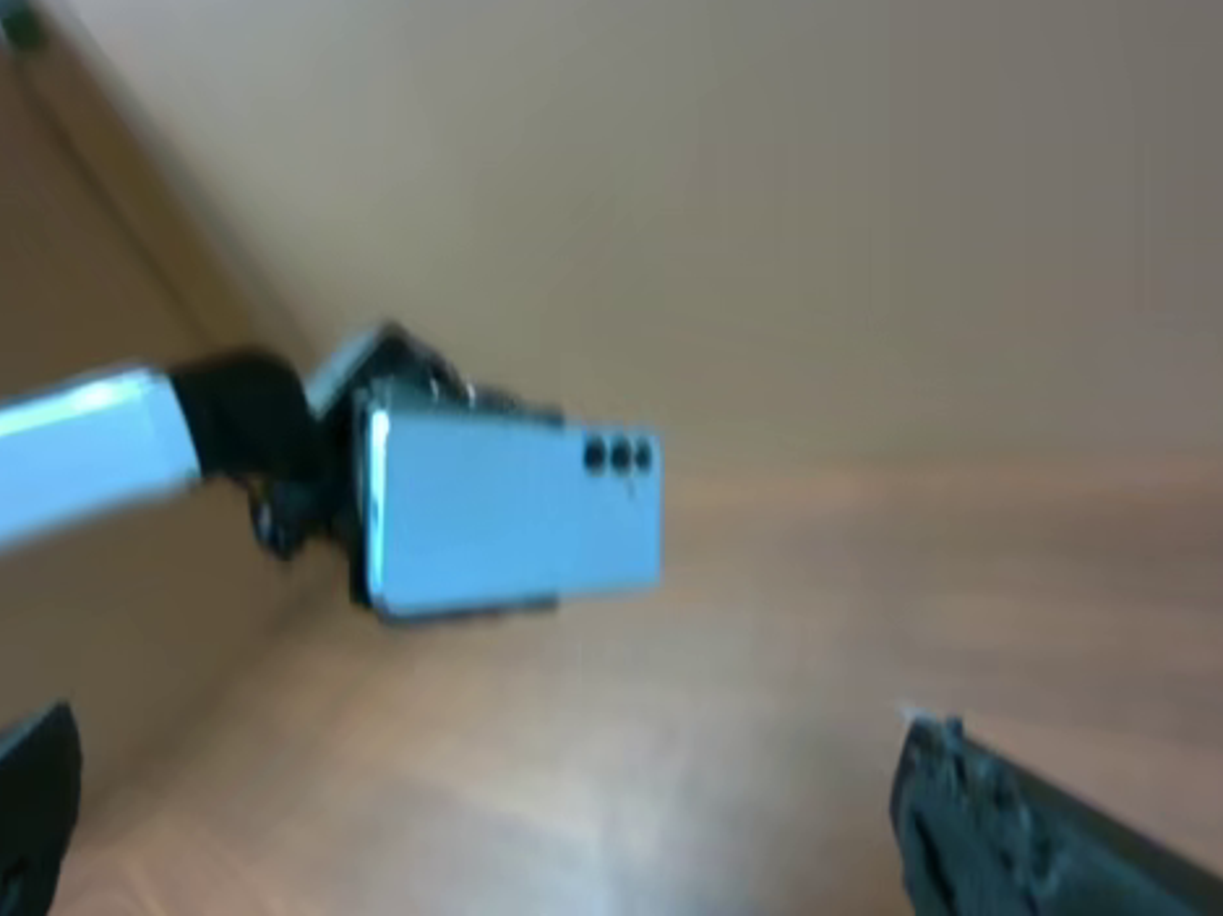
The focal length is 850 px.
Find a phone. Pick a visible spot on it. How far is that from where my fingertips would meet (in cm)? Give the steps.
Where the fingertips would meet: pixel (487, 755), depth ≈ 9.5 cm
Phone: pixel (512, 499), depth ≈ 32.7 cm
Forward = object depth − fingertip depth = 32.7 − 9.5 = 23.2 cm
Right of the fingertips ≈ 0.9 cm
Down from the fingertips ≈ -1.3 cm
Distance = √(forward² + right² + down²) = √(23.2² + 0.9² + (-1.3)²) = 23.3 cm
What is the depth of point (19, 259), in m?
0.928
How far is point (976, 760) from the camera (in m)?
0.080
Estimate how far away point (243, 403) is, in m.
0.408
